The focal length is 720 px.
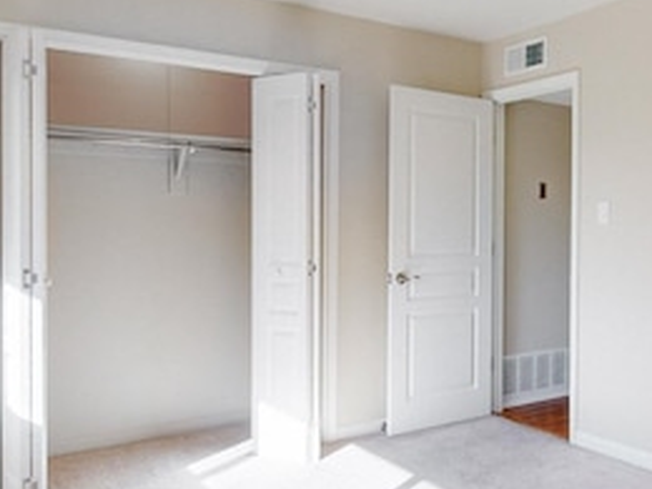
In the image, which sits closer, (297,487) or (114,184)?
(297,487)

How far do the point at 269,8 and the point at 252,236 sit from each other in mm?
1279

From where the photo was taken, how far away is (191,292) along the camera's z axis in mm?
4681

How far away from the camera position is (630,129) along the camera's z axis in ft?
11.9

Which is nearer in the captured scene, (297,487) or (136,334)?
(297,487)

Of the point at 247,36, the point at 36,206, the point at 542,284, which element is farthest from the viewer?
the point at 542,284

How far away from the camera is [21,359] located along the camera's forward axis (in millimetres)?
3475

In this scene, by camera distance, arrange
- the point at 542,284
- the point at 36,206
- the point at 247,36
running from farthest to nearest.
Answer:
1. the point at 542,284
2. the point at 247,36
3. the point at 36,206

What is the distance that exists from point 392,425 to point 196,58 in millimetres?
2324

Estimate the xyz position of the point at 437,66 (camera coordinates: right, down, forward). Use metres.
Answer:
(0.73, -1.15, 4.61)

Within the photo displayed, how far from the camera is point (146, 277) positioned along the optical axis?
4.56 meters

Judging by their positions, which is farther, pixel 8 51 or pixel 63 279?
pixel 63 279

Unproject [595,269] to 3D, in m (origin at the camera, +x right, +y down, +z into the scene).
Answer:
(1.52, 0.14, 3.86)

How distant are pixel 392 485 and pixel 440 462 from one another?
1.27ft

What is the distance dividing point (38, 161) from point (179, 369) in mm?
1686

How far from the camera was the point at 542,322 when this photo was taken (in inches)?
199

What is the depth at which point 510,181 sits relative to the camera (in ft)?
16.1

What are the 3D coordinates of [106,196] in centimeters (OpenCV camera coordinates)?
(-116, -27, 446)

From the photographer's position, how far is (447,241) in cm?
452

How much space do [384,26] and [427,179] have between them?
0.97 metres

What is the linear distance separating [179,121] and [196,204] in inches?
19.8

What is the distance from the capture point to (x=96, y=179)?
443cm

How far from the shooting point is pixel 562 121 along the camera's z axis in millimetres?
5127
